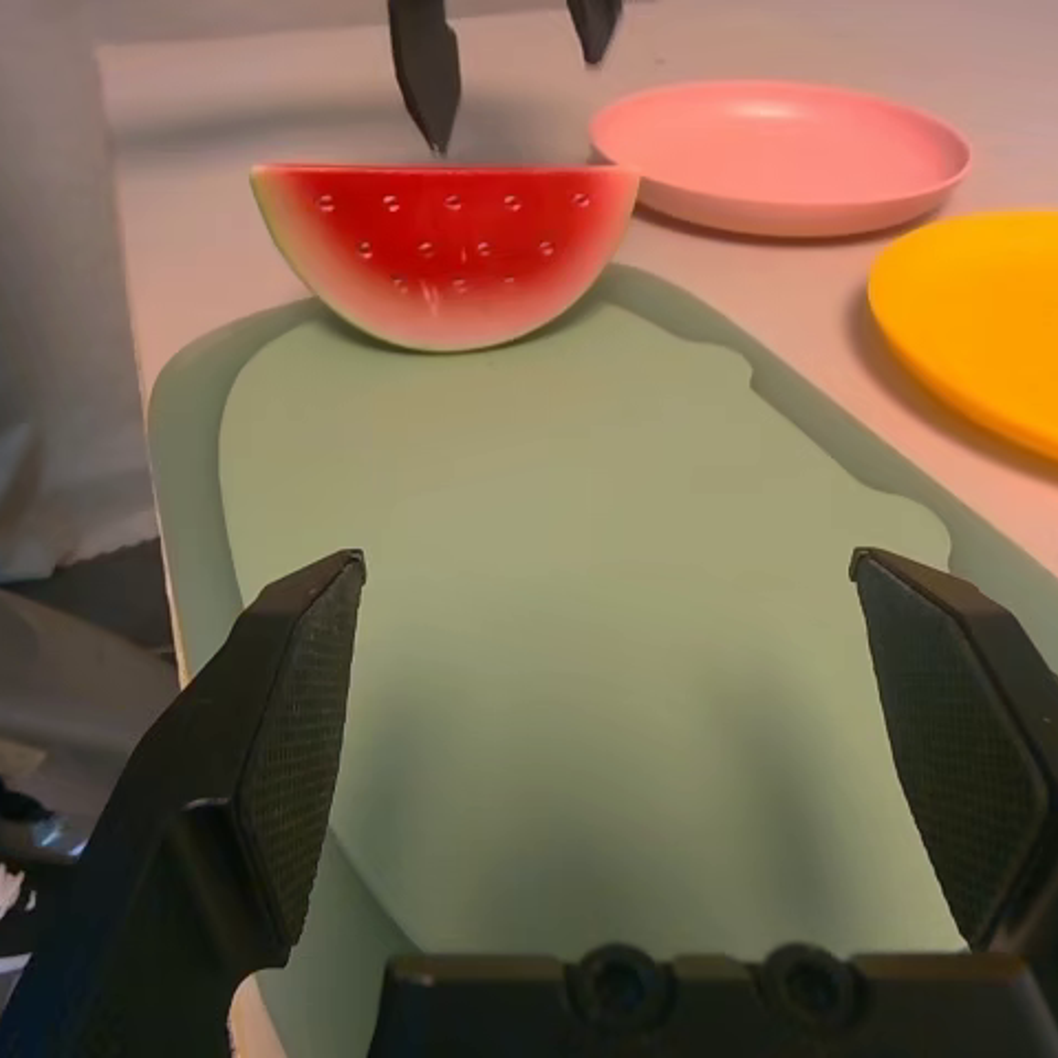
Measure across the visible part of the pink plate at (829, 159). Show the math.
Real span ≈ 17.9 cm
Endpoints: (607, 159), (968, 159)
Span in the image = 968 - 607 = 361 px
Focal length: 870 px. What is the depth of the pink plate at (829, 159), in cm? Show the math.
Distance from the camera = focal length * real span / span in the image = 870 * 17.9 / 361 = 43.1 cm
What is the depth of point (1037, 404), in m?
0.293
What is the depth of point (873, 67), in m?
0.616
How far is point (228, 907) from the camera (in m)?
0.083
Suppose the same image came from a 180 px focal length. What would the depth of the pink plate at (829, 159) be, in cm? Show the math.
Distance from the camera = focal length * real span / span in the image = 180 * 17.9 / 361 = 8.9 cm
